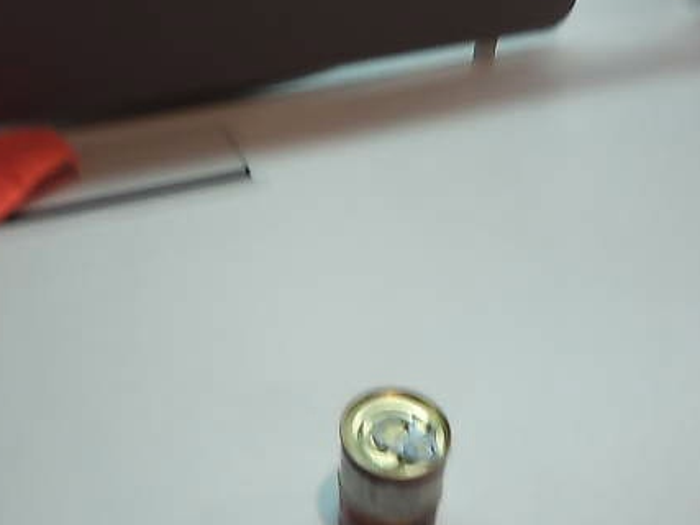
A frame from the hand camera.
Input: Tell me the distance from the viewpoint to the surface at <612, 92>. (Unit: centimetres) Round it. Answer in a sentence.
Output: Measured from the camera, the surface at <612, 92> is 80 cm away.
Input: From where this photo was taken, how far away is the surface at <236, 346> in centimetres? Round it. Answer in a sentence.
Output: From the lens, the surface at <236, 346> is about 49 cm away.
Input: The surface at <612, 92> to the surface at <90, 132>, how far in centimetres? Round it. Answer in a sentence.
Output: The distance of the surface at <612, 92> from the surface at <90, 132> is about 53 cm.
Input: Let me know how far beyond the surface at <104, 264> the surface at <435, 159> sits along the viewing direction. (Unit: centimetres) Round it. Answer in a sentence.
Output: How much farther the surface at <435, 159> is than the surface at <104, 264> from the camera: 13 cm.
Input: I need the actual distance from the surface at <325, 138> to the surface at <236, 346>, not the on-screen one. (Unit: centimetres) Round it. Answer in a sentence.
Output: The 3D distance between the surface at <325, 138> and the surface at <236, 346> comes to 29 cm.
